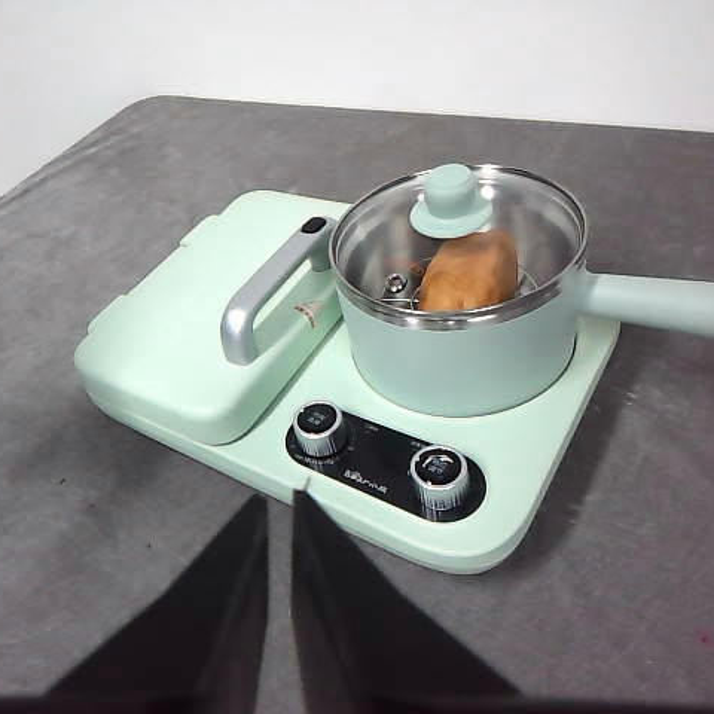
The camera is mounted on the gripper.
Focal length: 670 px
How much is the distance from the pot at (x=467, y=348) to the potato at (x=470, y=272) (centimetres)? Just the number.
5.0

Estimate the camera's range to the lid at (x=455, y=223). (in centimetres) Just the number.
40.0

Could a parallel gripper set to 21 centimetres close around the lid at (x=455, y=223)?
Yes

